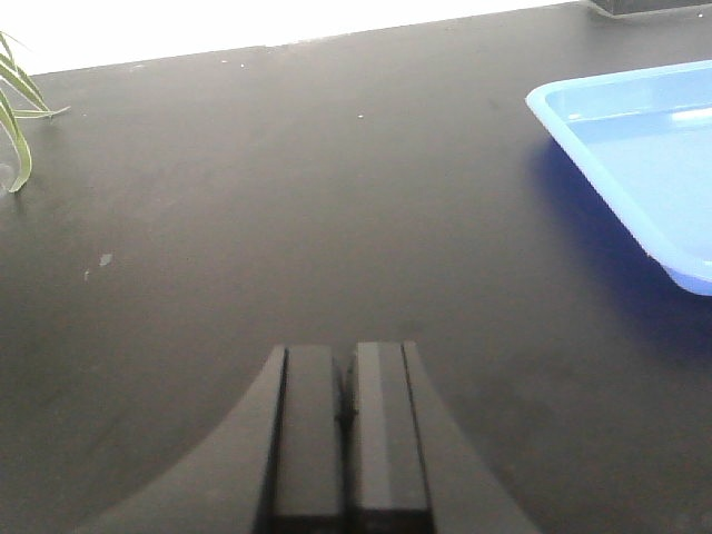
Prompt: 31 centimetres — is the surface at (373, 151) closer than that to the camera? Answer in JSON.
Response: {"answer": false}

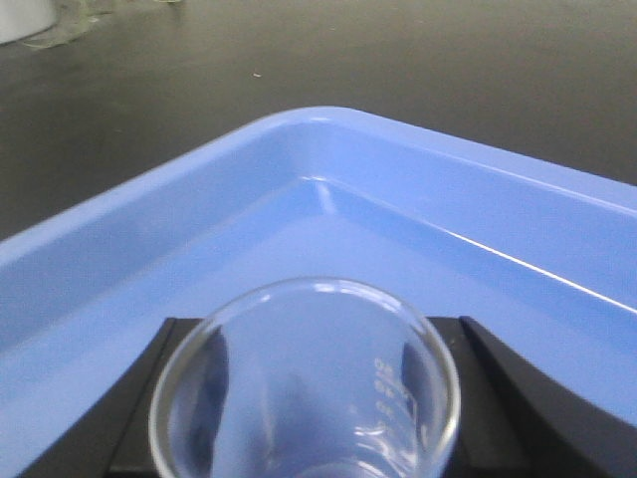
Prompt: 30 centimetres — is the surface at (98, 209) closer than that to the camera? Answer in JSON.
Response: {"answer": true}

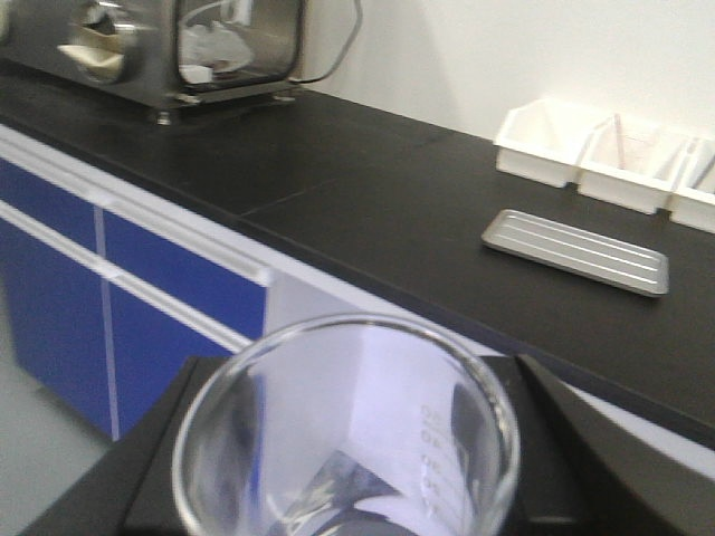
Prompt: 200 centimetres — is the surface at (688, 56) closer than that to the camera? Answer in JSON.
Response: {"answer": true}

